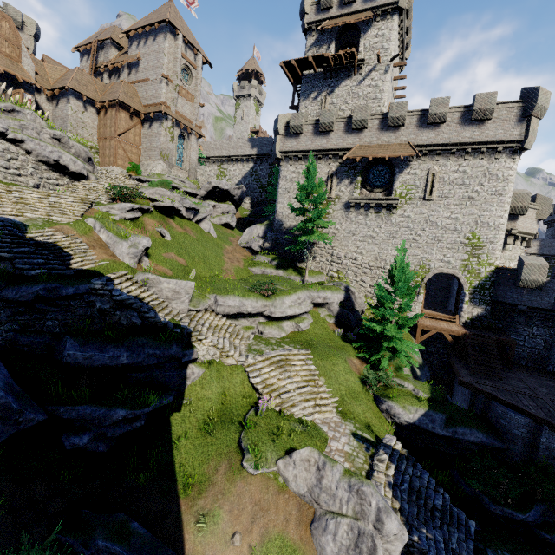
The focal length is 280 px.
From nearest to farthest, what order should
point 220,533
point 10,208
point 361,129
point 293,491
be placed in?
point 220,533 → point 293,491 → point 10,208 → point 361,129

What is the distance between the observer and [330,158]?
26234 mm

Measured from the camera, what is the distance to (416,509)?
31.9 ft

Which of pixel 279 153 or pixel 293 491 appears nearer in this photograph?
pixel 293 491

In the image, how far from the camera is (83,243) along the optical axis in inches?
570

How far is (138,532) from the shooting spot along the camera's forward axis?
726cm

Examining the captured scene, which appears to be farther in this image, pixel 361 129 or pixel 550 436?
pixel 361 129

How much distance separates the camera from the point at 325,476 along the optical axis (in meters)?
9.09

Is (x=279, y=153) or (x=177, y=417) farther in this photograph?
(x=279, y=153)

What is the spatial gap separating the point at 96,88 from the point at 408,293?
3705 centimetres

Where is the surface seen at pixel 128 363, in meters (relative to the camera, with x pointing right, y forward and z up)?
(-5.81, 10.84, -3.37)

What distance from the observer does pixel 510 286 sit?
2080cm

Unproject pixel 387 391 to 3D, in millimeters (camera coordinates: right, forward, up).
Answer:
(6140, 15531, -6382)

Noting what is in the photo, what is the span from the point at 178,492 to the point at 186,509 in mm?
645

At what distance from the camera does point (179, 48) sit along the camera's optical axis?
99.6 ft

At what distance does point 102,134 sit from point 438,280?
3932 cm

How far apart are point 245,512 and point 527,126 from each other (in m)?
28.8

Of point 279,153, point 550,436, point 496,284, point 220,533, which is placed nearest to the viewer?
point 220,533

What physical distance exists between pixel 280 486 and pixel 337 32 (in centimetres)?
4093

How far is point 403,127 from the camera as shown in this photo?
2336cm

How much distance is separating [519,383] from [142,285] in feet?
75.2

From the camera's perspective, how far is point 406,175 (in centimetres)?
2383

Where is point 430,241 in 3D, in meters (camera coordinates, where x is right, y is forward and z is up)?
(12.88, 23.34, 3.03)
